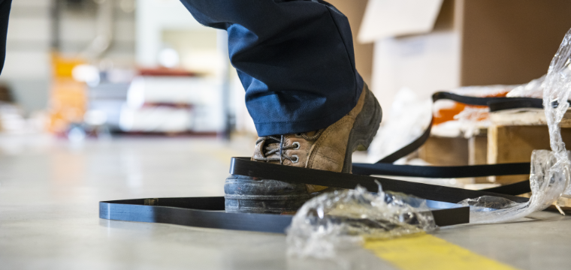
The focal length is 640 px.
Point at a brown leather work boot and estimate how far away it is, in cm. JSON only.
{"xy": [303, 155], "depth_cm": 96.3}
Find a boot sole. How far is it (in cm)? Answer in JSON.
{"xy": [294, 197], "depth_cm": 94.4}
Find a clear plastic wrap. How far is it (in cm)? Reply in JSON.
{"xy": [354, 220], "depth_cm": 81.6}
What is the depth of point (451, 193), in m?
1.011
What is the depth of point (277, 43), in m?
0.955
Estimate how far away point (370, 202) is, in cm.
82.9
